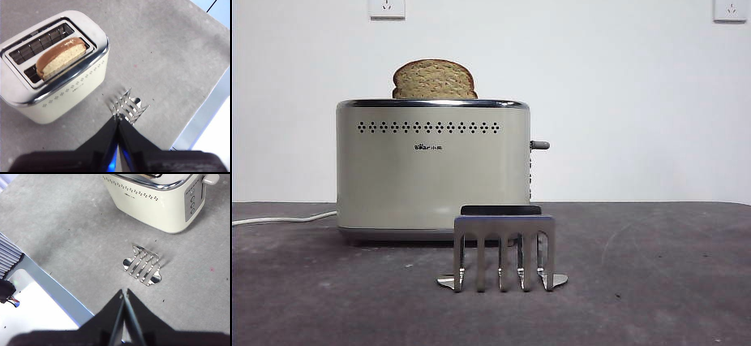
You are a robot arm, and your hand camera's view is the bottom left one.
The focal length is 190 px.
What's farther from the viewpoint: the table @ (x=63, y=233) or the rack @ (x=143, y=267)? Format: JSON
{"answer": "table"}
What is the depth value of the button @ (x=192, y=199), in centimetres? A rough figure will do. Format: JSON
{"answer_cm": 40}
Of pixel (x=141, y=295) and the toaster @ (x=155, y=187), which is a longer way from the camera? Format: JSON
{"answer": "pixel (x=141, y=295)"}
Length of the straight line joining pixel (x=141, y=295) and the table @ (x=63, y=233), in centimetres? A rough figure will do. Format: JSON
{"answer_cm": 34}
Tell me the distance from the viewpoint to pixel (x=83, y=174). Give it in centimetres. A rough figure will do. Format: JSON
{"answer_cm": 73}
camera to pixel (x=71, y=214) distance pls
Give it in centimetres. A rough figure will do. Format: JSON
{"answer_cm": 66}
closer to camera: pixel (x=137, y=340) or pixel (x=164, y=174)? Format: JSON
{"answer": "pixel (x=137, y=340)"}
